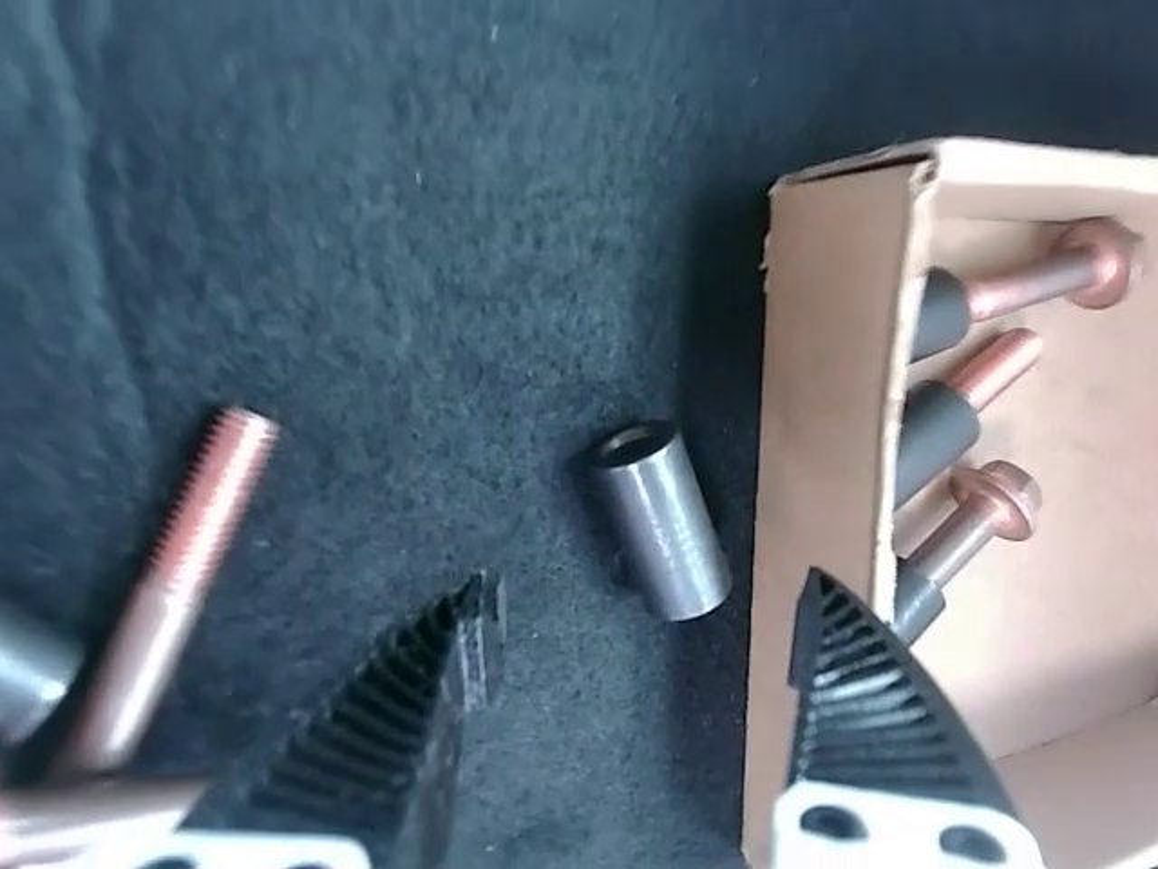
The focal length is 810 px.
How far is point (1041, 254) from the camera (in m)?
0.202
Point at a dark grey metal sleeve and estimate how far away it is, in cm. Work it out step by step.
Position in the image: (648, 484)
Opposite edges: (628, 427), (697, 616)
Span in the image = √((697 − 628)² + (616 − 427)²) = 201 px
Actual span ≈ 4.4 cm
Distance from the camera = focal length × actual span ÷ span in the image = 810 × 4.4 ÷ 201 = 17.7 cm
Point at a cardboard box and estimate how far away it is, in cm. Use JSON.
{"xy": [1043, 643], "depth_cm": 24.2}
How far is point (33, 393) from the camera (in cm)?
12.9
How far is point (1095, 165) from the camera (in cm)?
15.6
